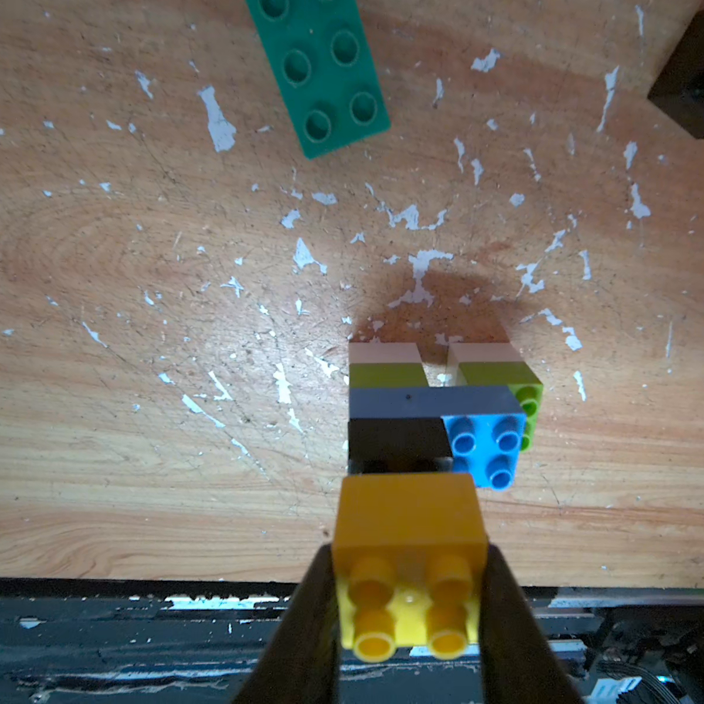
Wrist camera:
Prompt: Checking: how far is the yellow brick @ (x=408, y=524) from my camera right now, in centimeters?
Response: 8.2 cm, roughly.

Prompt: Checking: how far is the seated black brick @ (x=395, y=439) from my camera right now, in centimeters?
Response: 11.6 cm, roughly.

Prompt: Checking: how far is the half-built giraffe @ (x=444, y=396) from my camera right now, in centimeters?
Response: 14.3 cm, roughly.

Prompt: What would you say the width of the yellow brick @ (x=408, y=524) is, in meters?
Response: 0.030 m or so.

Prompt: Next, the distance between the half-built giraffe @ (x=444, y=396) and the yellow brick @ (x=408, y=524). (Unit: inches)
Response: Looks like 2.5 in.

